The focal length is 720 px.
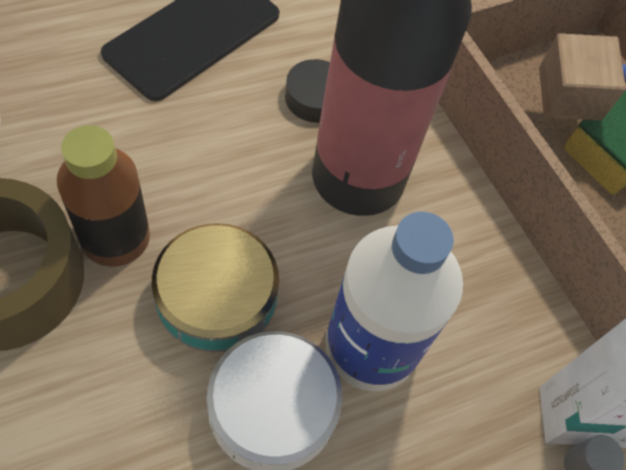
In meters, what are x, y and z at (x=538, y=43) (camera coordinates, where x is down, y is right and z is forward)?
(-0.176, 0.208, 0.660)

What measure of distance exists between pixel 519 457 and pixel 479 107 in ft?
0.863

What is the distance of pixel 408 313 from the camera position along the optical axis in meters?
0.390

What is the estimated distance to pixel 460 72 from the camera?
57.3cm

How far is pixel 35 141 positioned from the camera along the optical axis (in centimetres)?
56.4

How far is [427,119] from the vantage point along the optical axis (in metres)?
0.474

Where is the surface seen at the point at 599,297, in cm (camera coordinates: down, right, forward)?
(4.4, 20.3, 50.7)

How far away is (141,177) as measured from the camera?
55.7 centimetres

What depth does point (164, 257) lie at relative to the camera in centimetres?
48.9

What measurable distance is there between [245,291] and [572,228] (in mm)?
235

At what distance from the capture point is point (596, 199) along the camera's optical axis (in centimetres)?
58.5

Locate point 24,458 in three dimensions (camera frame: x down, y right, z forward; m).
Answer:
(0.138, -0.178, 0.454)

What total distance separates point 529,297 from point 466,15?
0.231m

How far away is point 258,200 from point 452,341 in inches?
7.09

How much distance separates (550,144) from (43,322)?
1.379 ft

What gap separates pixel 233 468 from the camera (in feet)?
1.516

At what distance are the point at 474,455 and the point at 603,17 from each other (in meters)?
0.431

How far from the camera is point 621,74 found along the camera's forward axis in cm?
53.5
